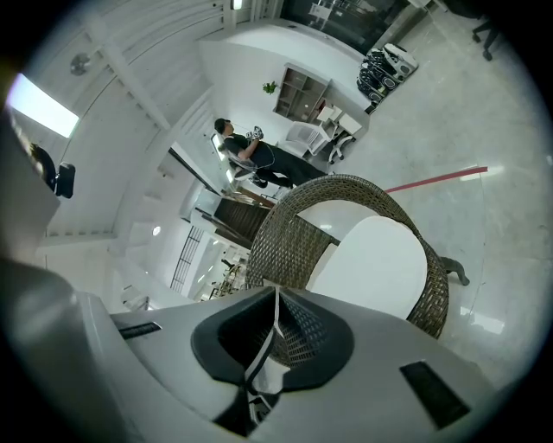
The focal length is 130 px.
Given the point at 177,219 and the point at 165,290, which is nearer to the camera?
the point at 165,290

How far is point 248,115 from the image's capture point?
2.044 metres

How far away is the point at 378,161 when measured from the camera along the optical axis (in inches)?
33.02

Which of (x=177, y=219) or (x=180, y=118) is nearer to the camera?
(x=180, y=118)

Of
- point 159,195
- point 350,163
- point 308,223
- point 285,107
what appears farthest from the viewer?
point 159,195

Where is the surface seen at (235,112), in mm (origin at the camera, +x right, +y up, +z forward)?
(-812, 2097, 2048)

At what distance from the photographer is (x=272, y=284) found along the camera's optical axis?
42.8 centimetres

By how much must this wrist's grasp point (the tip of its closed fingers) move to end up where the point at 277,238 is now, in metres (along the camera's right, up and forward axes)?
(0.009, -0.010, 0.333)

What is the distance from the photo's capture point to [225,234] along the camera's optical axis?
122.98 inches

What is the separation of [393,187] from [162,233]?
732.0 centimetres

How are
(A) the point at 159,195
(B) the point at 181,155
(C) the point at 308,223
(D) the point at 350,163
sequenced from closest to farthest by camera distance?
(C) the point at 308,223 → (D) the point at 350,163 → (B) the point at 181,155 → (A) the point at 159,195

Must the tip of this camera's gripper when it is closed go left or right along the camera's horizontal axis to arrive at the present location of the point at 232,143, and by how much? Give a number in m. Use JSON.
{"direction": "left", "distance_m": 0.503}

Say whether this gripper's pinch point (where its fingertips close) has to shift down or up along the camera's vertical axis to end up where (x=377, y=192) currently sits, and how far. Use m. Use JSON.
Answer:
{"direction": "up", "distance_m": 0.107}

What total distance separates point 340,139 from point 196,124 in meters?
2.616

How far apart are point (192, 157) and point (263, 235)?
2.772 meters

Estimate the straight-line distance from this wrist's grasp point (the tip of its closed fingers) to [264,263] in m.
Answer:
0.349

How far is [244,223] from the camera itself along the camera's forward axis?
4.048m

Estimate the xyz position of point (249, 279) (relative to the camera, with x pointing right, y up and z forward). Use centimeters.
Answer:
(-9.7, -20.9, 42.5)

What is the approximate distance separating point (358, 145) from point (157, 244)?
7594 millimetres

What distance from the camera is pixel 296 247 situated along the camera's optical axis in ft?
1.420

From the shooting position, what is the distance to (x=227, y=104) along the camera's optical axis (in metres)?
1.893

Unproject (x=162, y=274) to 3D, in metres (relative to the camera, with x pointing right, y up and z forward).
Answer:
(-5.480, -2.632, 4.788)

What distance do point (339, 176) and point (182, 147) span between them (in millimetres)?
2618

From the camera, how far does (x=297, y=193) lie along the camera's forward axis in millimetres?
379

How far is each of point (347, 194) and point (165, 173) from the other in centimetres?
681.1

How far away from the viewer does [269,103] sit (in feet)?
5.371

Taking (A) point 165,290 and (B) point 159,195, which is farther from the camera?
(B) point 159,195
